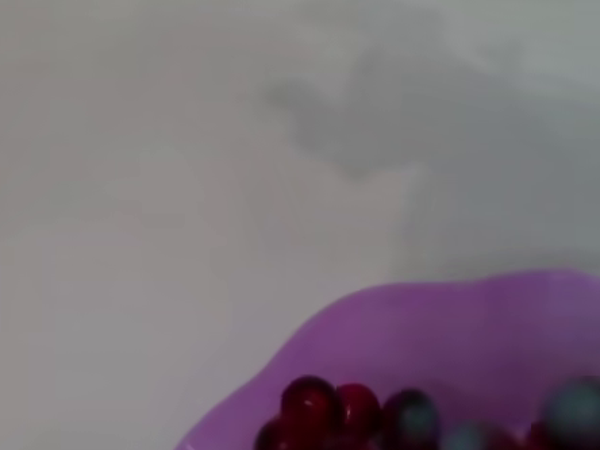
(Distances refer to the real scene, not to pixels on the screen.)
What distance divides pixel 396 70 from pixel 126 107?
123 millimetres

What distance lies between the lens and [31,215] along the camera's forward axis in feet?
1.169

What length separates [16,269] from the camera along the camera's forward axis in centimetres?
34.4

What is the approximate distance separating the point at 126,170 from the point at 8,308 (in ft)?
0.246

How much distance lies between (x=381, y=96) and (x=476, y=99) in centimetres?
3.9

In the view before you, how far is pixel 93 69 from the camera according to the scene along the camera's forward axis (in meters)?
0.392

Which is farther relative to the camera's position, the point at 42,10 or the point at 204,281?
the point at 42,10

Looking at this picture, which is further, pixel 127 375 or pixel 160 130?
pixel 160 130

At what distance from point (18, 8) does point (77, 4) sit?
3.2cm

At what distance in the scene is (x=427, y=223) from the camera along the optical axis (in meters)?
0.315

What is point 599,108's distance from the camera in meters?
0.325

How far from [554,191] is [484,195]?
2.6 cm

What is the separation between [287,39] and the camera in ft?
1.235

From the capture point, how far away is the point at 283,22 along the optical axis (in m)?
0.383

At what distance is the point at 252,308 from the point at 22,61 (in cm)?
18.4

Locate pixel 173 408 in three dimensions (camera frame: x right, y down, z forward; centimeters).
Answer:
(-4.6, 6.7, 29.8)

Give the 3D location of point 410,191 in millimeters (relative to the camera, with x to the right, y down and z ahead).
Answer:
(43, -13, 324)

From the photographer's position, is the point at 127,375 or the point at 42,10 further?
the point at 42,10

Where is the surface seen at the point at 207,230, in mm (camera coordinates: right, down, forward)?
(-38, 2, 335)

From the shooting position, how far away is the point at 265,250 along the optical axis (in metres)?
0.325

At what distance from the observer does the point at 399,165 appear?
0.332 m
